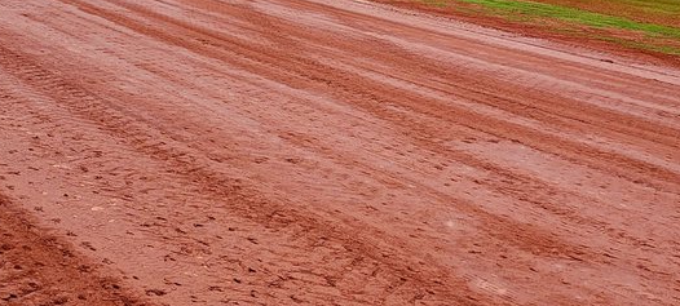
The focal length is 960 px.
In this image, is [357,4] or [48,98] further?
[357,4]

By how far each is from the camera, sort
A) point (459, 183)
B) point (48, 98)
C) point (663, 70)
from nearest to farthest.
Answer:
point (459, 183), point (48, 98), point (663, 70)

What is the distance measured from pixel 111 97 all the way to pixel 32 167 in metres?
2.38

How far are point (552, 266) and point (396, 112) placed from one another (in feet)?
13.4

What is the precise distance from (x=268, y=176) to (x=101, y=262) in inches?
82.9

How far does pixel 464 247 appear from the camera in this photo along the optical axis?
616cm

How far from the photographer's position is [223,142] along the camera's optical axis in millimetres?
8071

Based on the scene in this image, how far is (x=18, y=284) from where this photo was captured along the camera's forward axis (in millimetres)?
5002

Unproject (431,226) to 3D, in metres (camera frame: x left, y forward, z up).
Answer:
(-0.61, 6.50, -0.49)

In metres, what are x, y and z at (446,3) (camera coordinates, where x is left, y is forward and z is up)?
(-2.51, 22.55, 3.54)

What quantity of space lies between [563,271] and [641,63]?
10.7m

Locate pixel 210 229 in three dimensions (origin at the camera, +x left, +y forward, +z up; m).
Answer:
(0.82, 6.07, -0.48)

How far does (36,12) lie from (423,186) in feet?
28.0

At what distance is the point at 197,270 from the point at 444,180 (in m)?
2.78

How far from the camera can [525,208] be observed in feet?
23.4

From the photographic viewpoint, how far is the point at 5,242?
5522mm

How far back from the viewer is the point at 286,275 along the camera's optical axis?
547cm

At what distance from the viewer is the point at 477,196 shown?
23.8 feet

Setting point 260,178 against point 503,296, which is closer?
point 503,296

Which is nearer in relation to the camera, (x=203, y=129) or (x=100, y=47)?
(x=203, y=129)

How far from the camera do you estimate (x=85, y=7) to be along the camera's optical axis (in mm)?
14837

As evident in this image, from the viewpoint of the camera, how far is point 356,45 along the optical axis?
14324mm

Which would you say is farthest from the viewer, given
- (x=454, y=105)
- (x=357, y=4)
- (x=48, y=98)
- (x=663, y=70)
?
(x=357, y=4)
